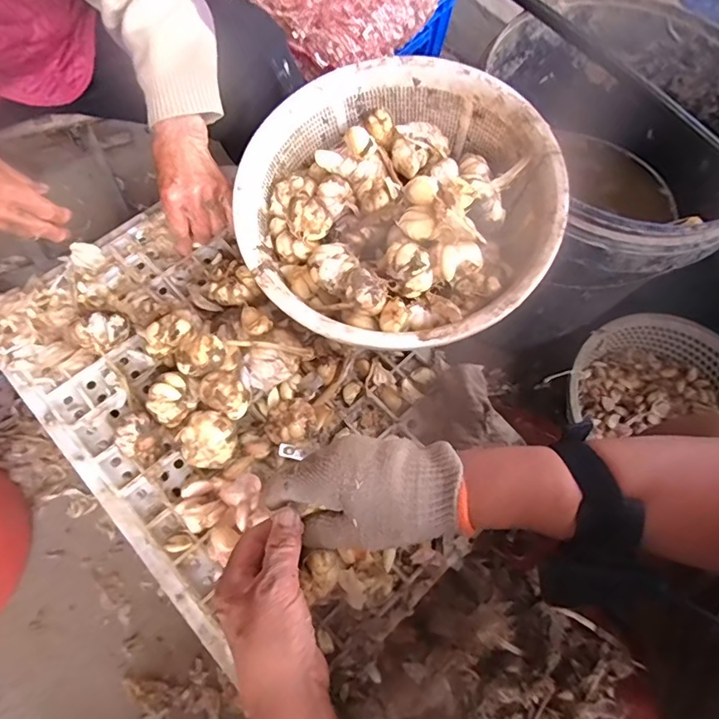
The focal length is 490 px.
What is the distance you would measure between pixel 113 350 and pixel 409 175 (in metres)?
0.37

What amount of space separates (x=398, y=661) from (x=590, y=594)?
32.9cm

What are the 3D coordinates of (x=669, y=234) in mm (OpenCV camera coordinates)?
(320, -128, 508)

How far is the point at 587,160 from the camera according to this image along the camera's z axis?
0.77m

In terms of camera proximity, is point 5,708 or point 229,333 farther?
point 5,708

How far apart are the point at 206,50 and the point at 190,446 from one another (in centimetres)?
41.0

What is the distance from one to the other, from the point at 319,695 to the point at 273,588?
2.57 inches

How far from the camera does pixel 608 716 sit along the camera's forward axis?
2.072ft

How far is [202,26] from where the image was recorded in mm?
508

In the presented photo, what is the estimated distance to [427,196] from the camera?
445mm

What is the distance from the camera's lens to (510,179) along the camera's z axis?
0.49 m

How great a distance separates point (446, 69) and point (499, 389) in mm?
511

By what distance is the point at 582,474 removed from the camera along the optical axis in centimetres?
30.5

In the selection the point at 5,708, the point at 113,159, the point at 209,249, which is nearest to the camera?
the point at 209,249

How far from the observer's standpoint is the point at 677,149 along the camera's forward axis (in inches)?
28.39

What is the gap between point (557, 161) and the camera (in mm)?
456

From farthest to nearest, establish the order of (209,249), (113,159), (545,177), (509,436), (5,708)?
(113,159), (5,708), (209,249), (509,436), (545,177)

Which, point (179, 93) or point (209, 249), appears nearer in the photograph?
point (179, 93)

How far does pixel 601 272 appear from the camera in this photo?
0.57 m

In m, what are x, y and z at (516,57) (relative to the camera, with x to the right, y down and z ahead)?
(0.210, -0.405, 0.660)

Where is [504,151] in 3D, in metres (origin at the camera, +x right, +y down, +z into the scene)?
(0.152, -0.219, 0.517)

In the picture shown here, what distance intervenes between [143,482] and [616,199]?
74.3 centimetres

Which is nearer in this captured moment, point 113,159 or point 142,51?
point 142,51
